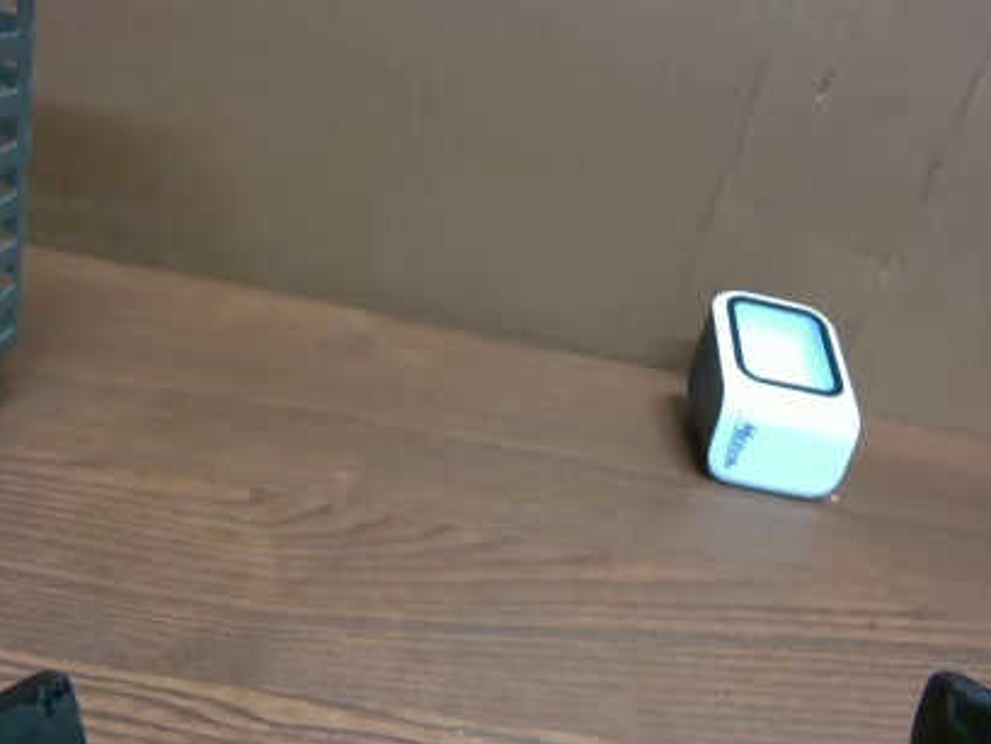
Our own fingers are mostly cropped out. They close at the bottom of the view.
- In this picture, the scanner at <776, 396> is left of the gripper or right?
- Right.
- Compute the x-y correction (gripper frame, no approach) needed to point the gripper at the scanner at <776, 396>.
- 17.7 centimetres right / 11.5 centimetres down.
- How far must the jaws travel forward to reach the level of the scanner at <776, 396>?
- Around 37.0 centimetres.
